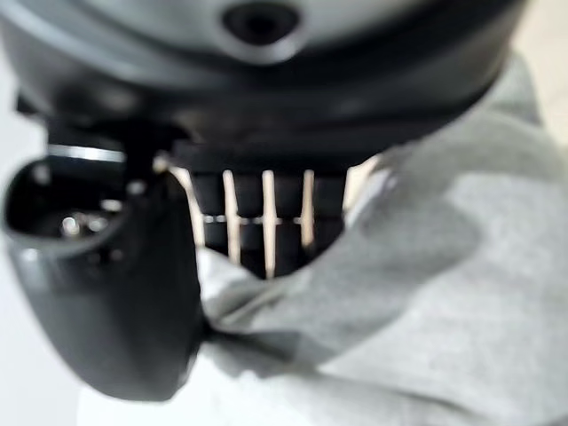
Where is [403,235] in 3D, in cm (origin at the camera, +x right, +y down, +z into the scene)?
(4.3, 0.5, 9.5)

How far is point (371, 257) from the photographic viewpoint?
0.314 feet

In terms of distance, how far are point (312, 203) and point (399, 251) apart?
37 millimetres

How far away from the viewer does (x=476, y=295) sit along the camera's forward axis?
0.285 ft

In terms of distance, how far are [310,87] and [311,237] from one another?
0.239 feet

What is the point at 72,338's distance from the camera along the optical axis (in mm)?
64

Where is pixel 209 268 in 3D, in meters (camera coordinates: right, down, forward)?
(-0.032, 0.020, 0.116)

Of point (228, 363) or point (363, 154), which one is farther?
point (228, 363)

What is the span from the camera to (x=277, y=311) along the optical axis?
0.096m

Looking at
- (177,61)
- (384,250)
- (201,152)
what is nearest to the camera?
(177,61)

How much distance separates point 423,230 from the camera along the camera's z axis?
0.094 meters

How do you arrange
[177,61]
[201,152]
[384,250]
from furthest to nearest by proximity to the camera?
[384,250] > [201,152] > [177,61]

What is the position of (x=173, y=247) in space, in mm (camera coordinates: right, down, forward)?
(-28, 6, 69)

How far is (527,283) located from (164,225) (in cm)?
11.1

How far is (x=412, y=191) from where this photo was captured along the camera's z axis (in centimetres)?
9.9

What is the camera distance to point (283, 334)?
9.6 cm

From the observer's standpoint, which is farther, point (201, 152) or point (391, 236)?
point (391, 236)

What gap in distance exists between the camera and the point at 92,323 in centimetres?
6.2

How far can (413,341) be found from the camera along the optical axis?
87 mm

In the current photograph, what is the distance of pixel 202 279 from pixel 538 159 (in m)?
0.136

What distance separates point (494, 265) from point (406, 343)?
1.52 inches

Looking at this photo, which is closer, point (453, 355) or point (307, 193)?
point (453, 355)
